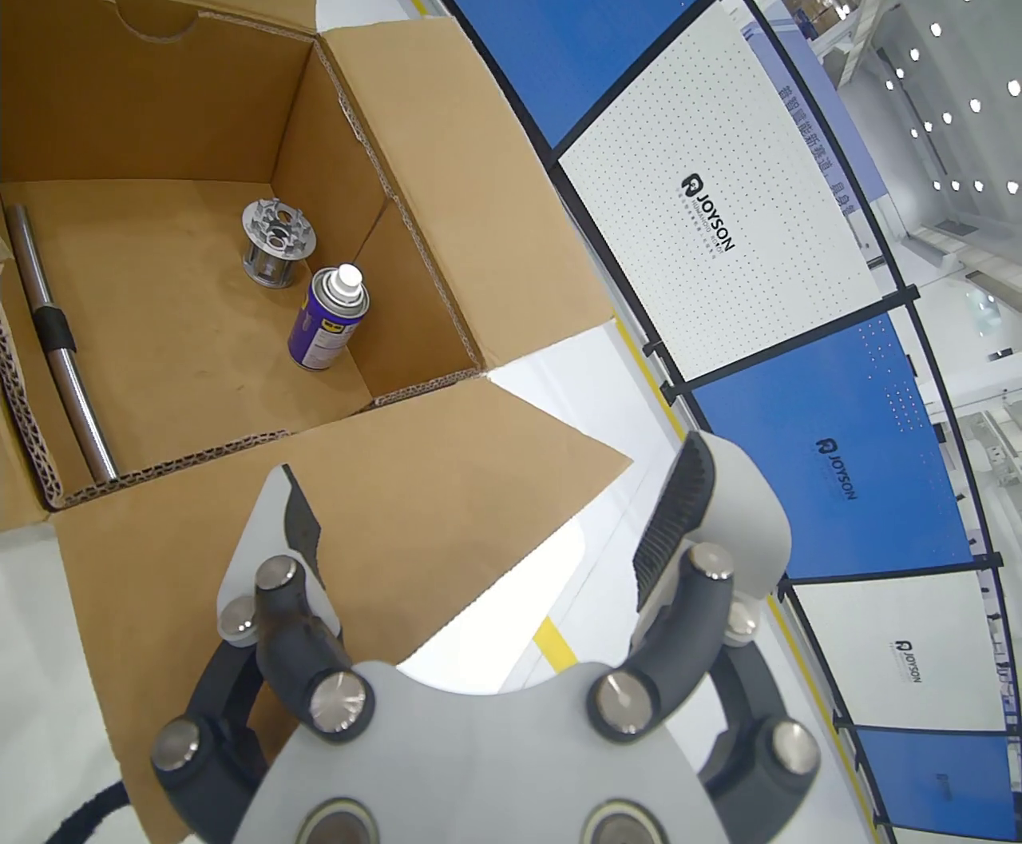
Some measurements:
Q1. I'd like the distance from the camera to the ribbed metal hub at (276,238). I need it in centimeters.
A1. 31.7 cm

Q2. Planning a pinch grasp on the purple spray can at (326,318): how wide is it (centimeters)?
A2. 4.3 cm

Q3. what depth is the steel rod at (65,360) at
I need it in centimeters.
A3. 24.1 cm

